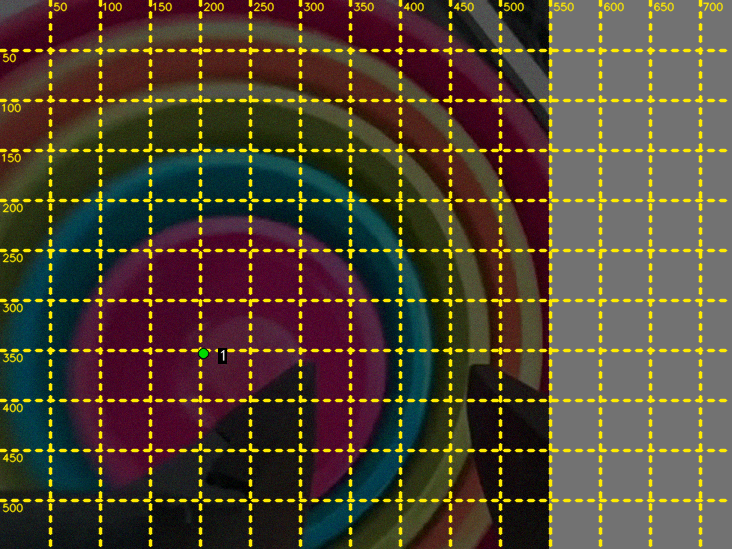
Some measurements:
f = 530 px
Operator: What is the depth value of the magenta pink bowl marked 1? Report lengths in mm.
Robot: 232 mm
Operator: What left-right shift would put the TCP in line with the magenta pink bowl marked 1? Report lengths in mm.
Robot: 68 mm to the left
